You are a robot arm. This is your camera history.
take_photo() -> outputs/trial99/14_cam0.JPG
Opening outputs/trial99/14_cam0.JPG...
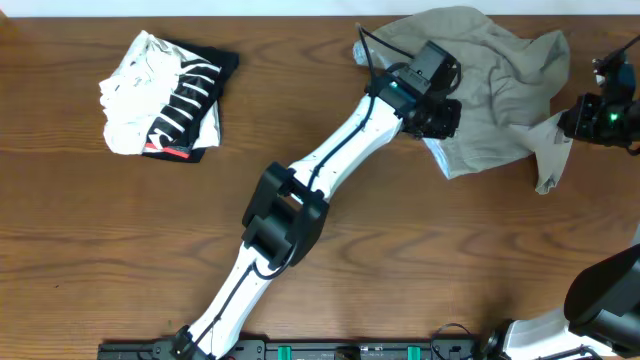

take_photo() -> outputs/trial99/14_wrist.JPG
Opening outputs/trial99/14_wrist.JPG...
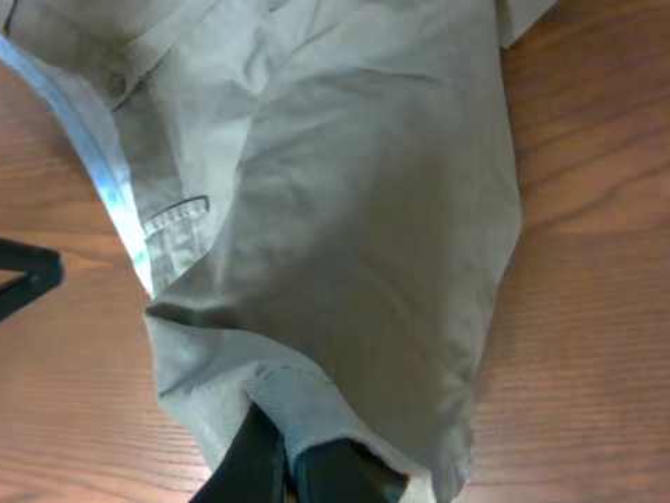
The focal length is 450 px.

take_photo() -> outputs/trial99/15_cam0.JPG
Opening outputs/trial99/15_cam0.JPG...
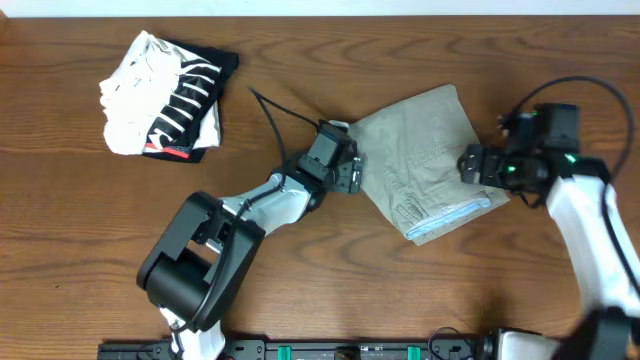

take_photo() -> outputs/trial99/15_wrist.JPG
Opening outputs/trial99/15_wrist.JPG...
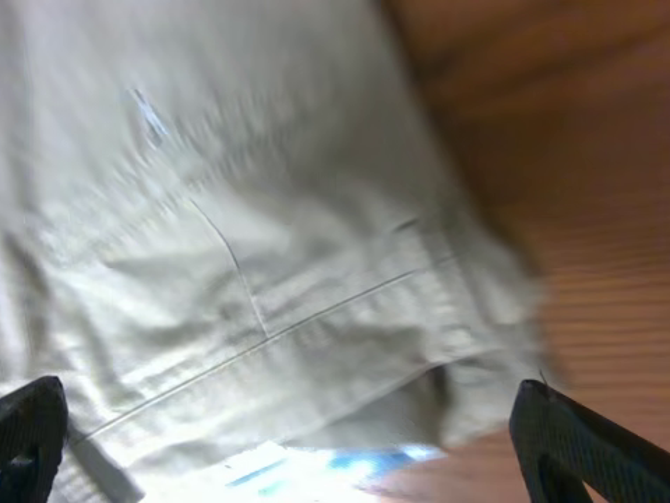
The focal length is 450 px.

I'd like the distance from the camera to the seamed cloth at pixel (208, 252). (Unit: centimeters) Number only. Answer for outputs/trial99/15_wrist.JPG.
19.9
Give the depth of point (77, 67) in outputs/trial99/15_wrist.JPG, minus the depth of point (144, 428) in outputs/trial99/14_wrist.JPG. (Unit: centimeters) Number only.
-11.0
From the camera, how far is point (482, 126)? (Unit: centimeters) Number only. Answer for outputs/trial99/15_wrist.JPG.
19.0
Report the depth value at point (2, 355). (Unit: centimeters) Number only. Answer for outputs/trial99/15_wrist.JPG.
22.1
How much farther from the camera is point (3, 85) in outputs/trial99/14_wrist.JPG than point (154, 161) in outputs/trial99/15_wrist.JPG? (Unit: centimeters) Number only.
14.0
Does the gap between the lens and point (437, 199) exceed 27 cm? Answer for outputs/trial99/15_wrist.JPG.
No.
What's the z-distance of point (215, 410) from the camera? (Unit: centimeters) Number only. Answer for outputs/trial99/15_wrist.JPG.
19.4
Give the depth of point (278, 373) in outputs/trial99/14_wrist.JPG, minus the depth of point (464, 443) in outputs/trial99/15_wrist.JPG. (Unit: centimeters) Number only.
-10.9
